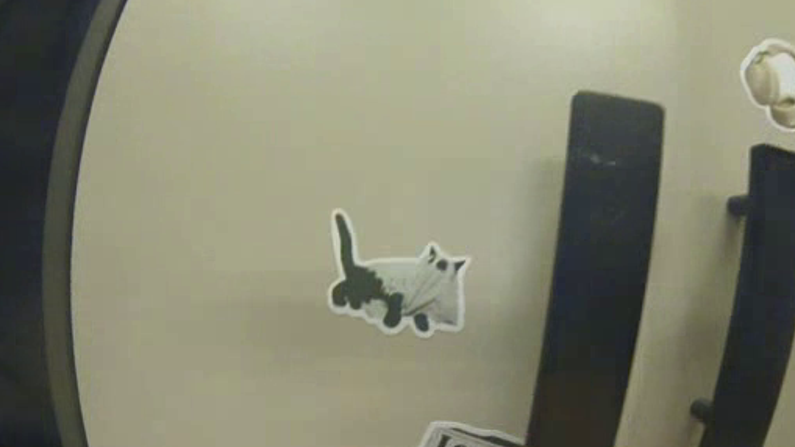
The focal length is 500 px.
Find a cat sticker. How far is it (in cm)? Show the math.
Position in the image: (399, 293)
Edges: (337, 263), (462, 306)
Span in pixels = √((462 - 337)² + (306 - 263)²) = 132 px
True span ≈ 4.9 cm
Depth = focal length × true span / span in pixels = 500 × 4.9 / 132 = 18.6 cm
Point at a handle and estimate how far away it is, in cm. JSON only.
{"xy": [773, 210], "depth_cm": 14.1}
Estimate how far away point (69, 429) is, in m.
0.173
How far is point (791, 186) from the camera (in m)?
0.140
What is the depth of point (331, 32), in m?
0.160
